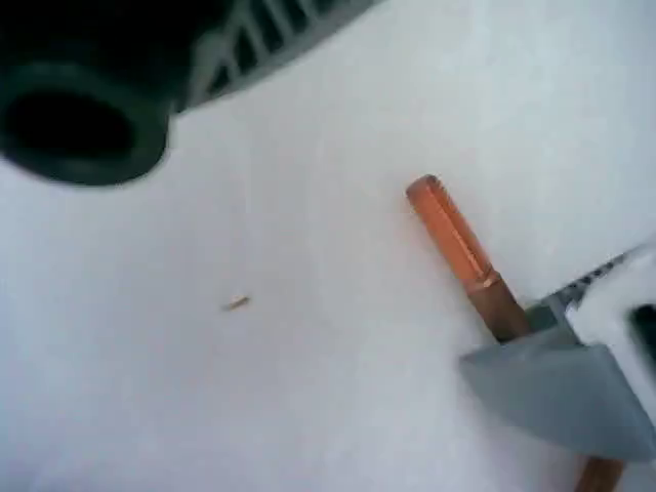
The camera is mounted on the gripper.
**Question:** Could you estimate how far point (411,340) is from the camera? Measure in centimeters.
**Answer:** 22.8

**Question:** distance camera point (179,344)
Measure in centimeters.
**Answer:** 26.3

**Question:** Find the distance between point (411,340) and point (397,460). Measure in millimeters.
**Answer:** 60

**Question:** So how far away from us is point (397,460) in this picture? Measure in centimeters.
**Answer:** 23.1

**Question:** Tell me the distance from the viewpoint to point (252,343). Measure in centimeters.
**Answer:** 25.1

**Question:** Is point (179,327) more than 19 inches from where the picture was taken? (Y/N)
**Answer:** N.

